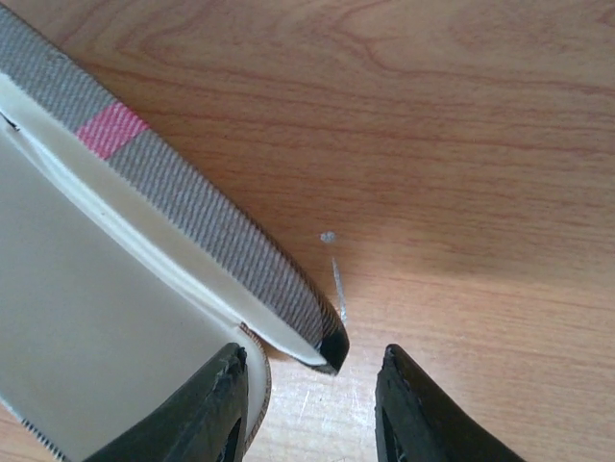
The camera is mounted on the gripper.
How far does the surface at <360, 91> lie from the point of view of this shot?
110 mm
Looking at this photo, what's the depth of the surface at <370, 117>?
111 mm
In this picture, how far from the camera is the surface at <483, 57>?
100 mm
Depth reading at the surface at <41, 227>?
125 mm
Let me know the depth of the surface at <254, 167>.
124 mm
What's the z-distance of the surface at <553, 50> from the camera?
96 mm
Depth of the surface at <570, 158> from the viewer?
100 mm
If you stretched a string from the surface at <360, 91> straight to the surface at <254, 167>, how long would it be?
41 mm
